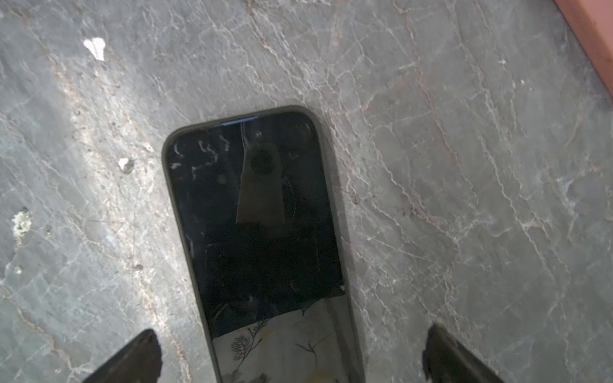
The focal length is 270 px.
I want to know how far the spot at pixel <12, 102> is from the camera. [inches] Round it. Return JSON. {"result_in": 4}
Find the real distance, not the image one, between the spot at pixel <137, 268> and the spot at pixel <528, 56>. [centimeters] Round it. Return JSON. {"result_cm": 23}
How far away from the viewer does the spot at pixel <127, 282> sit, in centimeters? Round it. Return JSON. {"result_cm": 13}
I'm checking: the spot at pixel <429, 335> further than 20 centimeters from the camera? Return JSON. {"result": false}
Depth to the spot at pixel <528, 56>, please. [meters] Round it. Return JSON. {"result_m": 0.16}
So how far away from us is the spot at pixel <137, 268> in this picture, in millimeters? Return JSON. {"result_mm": 127}
